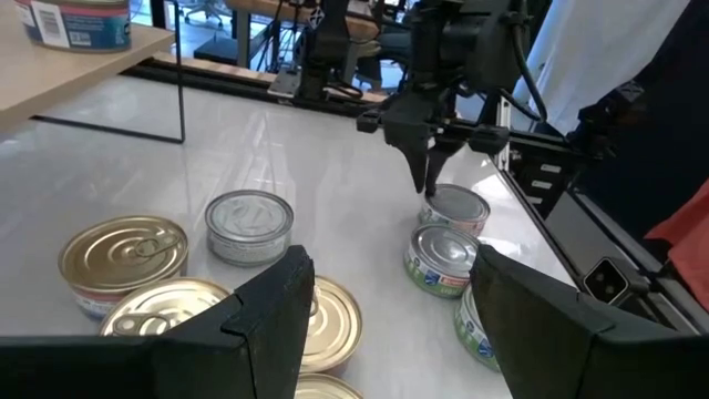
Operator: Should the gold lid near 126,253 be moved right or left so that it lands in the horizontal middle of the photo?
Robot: Right.
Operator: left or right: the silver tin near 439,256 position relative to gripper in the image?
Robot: Right.
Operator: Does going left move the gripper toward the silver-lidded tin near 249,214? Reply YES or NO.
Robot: YES.
